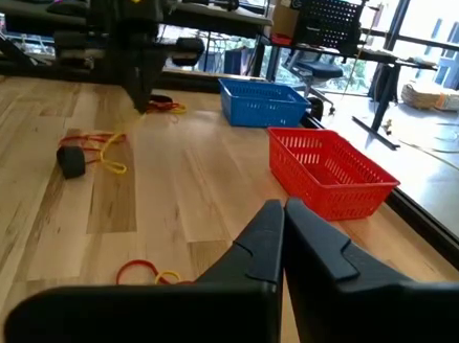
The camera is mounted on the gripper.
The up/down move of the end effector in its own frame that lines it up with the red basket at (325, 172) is 0.142 metres down.
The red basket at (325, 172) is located 0.403 metres from the end effector's fingertips.
